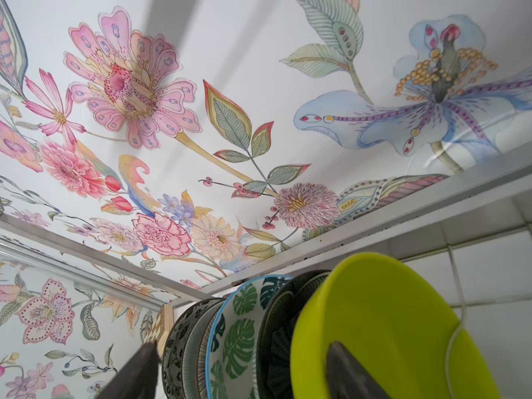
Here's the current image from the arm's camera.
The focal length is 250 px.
Because of the dish rack located at (x=519, y=194), which side of the frame is the risky lane, right or left?
a. left
b. right
b.
Would the dish rack located at (x=519, y=194) appear on the right or left if this photo were shown mirrored?
a. right
b. left
b.
